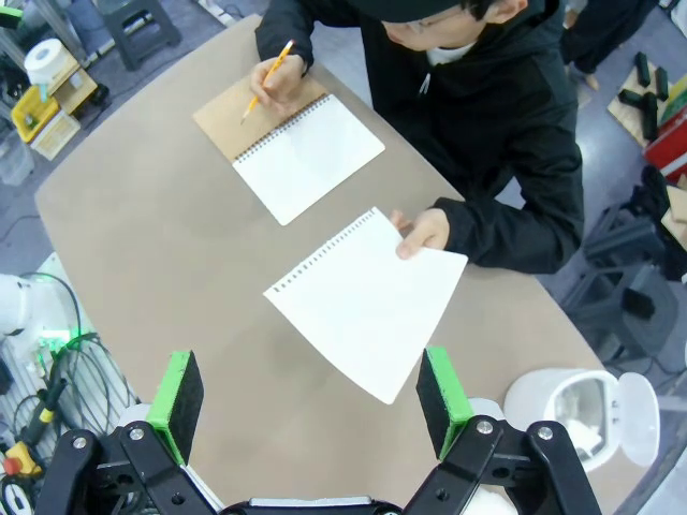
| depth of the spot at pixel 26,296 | 55 cm |
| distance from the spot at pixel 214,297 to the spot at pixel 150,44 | 183 cm |
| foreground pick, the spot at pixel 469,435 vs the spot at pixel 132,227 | the spot at pixel 469,435 |
